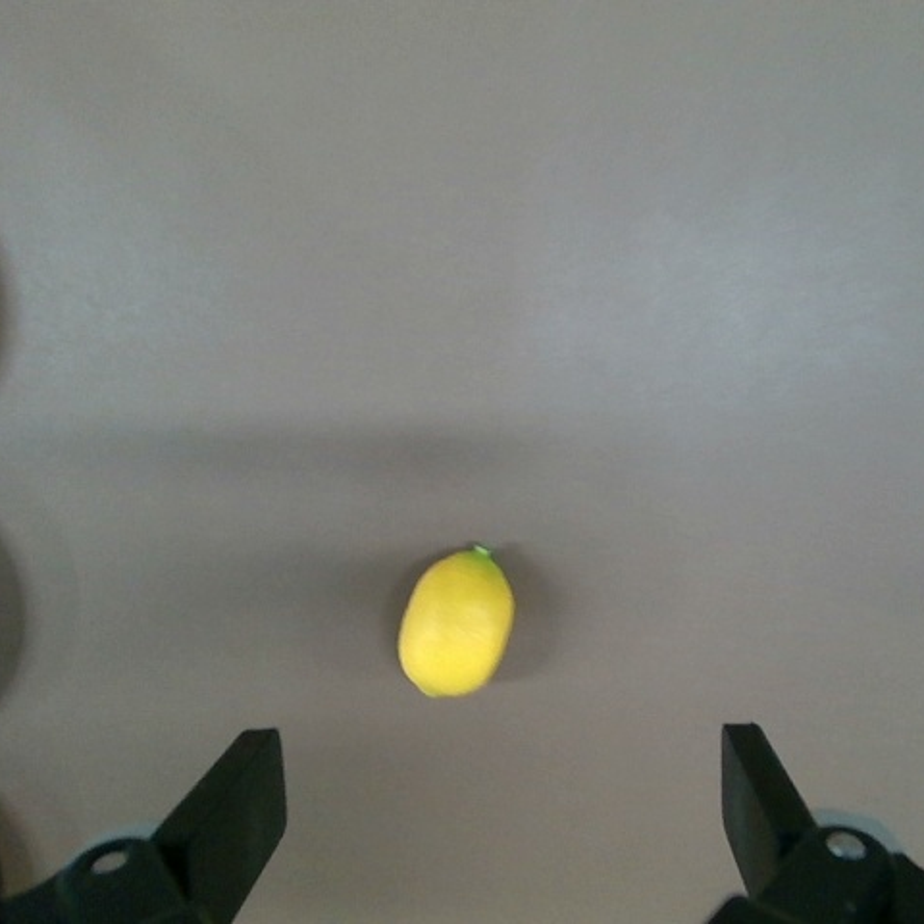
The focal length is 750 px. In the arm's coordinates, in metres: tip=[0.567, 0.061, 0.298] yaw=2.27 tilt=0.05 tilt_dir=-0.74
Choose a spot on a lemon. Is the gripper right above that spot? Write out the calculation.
Lemon: at (461, 607)
Where the gripper would land: (557, 500)
Error right in the picture ≈ -0.052 m
Error up in the picture ≈ -0.051 m
Picture right, in the arm's axes = (cos(yaw), sin(yaw)) = (cos(2.27), sin(2.27)) = (-0.644, 0.765)
Picture up, in the arm's axes = (-sin(yaw), cos(yaw)) = (-0.765, -0.644)
Move = error right * picture right + error up * picture up = -0.052 * (-0.644, 0.765) + (-0.051) * (-0.765, -0.644) = (0.073, -0.007) m
New position = tip + move = (0.567, 0.061) + (0.073, -0.007) = (0.640, 0.054) m
Length of the move = sqrt(0.073^2 + (-0.007)^2) = 0.073 m
Lined up (within 0.02 m)? 0.073 >= 0.02, so no
